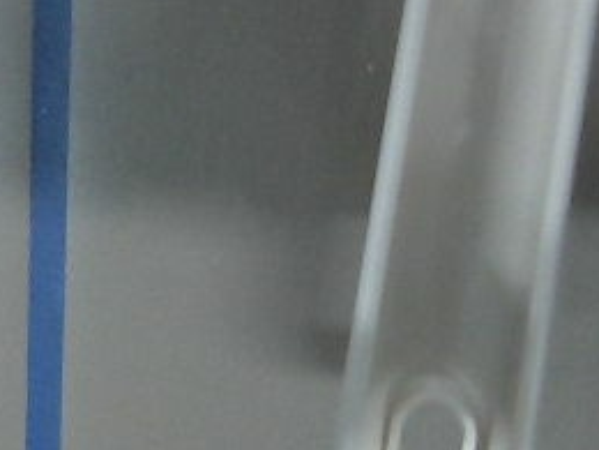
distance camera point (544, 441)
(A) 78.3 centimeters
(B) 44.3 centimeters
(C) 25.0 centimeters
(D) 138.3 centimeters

(C) 25.0 centimeters

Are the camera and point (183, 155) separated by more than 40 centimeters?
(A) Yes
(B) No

(B) No

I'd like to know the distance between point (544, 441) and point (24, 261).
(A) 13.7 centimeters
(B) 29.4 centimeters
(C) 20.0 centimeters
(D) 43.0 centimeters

(A) 13.7 centimeters

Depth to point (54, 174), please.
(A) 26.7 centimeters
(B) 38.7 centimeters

(A) 26.7 centimeters

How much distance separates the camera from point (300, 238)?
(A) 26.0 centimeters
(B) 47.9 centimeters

(A) 26.0 centimeters

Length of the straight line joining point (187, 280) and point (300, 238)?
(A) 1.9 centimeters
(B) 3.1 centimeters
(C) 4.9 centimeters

(B) 3.1 centimeters

